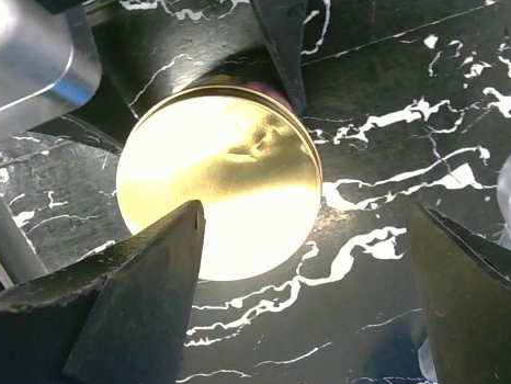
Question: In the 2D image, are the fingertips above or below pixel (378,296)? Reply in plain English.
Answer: In the 2D image, the fingertips are above pixel (378,296).

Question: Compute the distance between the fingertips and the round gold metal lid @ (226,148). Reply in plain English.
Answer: The gap is 4.1cm.

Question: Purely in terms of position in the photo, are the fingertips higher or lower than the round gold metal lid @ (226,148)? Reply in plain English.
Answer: In the photo, the fingertips appear lower than the round gold metal lid @ (226,148).

